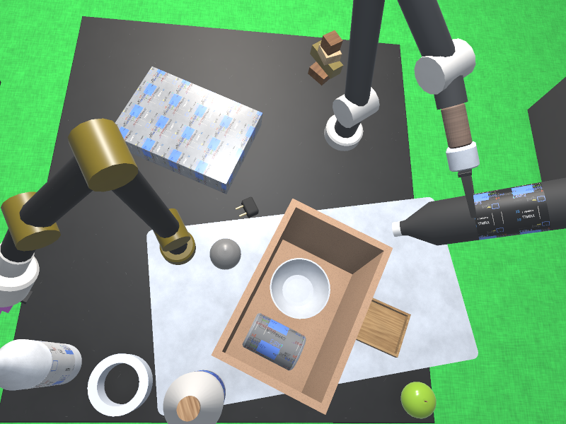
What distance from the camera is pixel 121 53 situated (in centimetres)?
110.0

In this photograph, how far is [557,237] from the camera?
180.4 centimetres

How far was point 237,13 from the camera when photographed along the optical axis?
2.008 meters

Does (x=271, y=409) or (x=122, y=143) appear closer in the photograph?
(x=122, y=143)

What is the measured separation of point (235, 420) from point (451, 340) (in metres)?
0.489

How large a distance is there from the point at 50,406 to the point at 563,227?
3.259 feet

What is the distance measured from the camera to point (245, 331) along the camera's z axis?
90.5 cm

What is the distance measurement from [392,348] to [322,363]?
198 millimetres

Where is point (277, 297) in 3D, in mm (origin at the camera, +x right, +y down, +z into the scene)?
(-11, 182, 917)

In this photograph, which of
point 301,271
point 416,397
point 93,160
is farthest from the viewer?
point 301,271

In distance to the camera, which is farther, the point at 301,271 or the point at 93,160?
the point at 301,271

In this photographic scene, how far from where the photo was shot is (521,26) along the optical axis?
2175mm

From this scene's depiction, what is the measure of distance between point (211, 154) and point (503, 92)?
1.653 meters

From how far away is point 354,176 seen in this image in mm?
1057

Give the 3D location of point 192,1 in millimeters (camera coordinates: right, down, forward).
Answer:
(-421, -975, 2003)

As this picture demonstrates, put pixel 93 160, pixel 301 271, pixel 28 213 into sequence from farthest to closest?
1. pixel 301 271
2. pixel 28 213
3. pixel 93 160

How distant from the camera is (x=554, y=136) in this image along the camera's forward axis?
181.9 cm

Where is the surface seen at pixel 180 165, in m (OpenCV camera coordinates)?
(-0.228, -0.103, 0.958)

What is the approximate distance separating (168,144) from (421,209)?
55.9 centimetres

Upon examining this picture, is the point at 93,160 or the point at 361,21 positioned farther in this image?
the point at 361,21

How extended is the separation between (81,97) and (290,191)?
21.88 inches

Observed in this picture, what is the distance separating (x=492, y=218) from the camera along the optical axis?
0.771 m

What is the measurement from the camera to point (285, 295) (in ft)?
3.068
